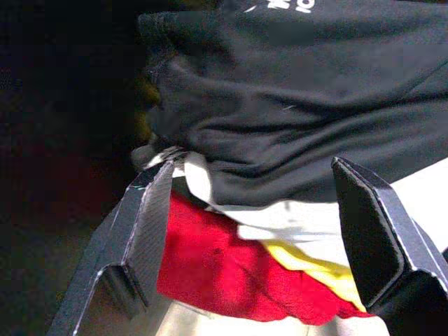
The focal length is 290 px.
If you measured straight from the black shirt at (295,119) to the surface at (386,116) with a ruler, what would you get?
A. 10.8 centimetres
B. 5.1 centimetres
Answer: B
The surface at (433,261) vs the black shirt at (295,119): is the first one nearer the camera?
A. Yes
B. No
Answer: A
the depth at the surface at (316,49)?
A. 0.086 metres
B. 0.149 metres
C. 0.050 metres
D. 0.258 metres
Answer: B
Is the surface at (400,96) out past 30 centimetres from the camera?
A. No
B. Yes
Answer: A
